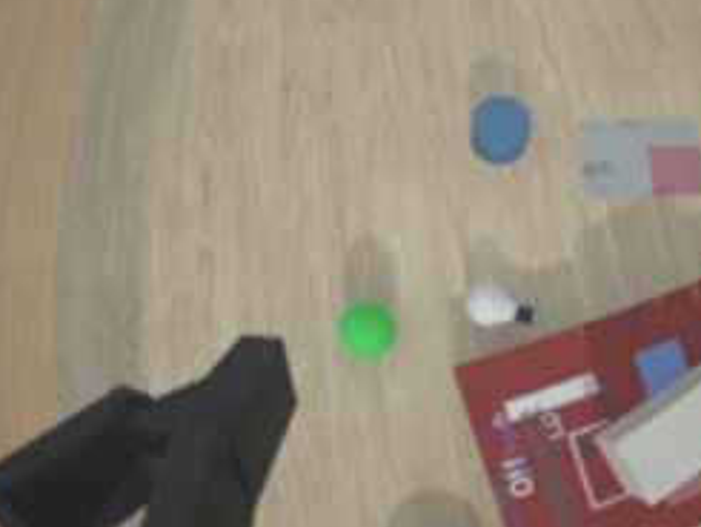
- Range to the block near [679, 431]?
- 22.4 centimetres
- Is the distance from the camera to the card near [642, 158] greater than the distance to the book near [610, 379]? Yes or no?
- yes
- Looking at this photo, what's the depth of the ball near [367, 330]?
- 30.1 centimetres
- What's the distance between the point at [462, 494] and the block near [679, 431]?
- 12.9 centimetres
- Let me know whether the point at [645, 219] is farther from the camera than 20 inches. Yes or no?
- no
